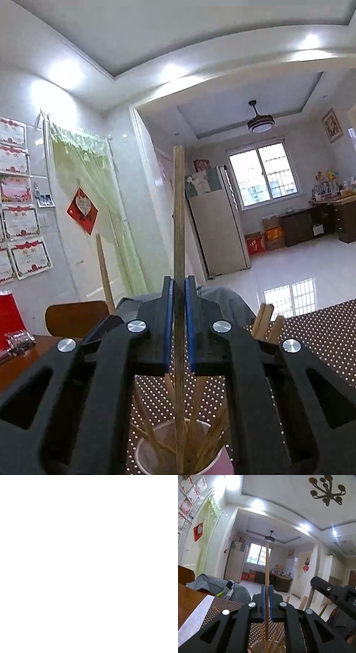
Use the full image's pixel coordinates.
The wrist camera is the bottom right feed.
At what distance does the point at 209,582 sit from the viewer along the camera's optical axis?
0.480 metres

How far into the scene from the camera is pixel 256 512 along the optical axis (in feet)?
5.731

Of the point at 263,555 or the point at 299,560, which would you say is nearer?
the point at 299,560

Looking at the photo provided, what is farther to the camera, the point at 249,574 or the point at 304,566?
the point at 249,574

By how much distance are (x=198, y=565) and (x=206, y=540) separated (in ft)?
1.877

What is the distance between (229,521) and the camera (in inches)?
62.46

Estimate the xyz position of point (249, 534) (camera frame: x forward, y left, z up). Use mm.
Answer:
(3349, 729, 1226)

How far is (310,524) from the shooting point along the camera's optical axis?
180.6 cm

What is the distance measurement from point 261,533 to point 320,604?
3.329m

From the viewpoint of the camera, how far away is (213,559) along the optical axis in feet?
5.093

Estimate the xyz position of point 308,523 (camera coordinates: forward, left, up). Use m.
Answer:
(1.823, -1.084, 1.052)

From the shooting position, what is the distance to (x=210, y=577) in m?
0.508

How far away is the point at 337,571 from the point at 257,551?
3.364 meters

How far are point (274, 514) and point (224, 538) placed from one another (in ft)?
4.312

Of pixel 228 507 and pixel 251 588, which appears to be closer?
pixel 228 507

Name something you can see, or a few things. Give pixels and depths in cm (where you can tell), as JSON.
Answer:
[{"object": "wooden chair", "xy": [180, 573]}, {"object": "grey jacket", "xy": [213, 584], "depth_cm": 48.7}, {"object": "pale chopstick", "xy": [267, 571], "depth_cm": 12.2}]

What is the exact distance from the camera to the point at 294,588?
2.977m

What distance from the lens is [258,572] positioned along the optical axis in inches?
136.59
